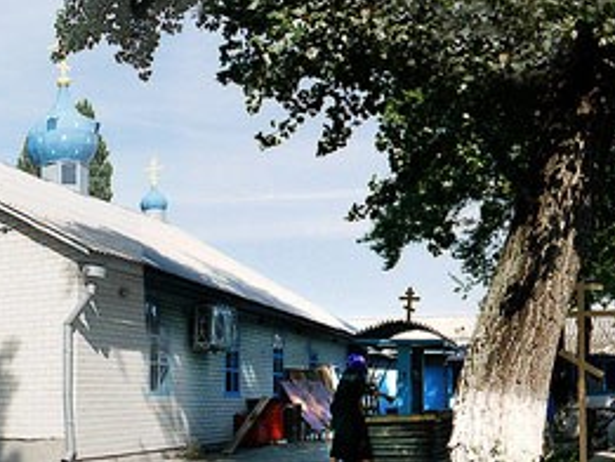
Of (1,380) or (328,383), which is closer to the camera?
(1,380)

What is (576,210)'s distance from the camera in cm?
1134

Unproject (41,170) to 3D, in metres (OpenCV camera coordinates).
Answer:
(-6.17, -1.40, 29.77)

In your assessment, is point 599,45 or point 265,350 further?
point 265,350

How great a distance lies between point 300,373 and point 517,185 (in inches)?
728

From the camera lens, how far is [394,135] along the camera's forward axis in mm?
14033

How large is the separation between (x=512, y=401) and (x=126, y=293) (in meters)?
10.2

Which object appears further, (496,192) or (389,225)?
(389,225)

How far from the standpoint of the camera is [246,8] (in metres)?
12.7

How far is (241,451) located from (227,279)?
4.91 m

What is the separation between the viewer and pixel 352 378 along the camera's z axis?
17.0 m

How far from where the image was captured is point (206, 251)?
3259cm

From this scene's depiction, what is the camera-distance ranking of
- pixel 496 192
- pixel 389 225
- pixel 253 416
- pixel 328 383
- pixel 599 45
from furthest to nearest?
pixel 328 383
pixel 253 416
pixel 389 225
pixel 496 192
pixel 599 45

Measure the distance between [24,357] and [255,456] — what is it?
5399 mm

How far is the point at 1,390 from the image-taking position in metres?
18.6

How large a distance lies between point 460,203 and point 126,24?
6642 mm

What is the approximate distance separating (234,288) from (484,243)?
5.03 metres

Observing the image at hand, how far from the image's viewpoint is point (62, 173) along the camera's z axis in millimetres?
29303

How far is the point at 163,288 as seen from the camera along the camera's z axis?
2173cm

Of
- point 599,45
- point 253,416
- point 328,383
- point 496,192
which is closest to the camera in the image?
point 599,45

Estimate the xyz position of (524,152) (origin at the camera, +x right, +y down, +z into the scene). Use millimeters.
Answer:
(2254, -823, 13686)

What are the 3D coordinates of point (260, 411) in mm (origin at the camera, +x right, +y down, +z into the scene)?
(-899, 3431, 24658)

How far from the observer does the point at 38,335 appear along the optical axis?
18.5m
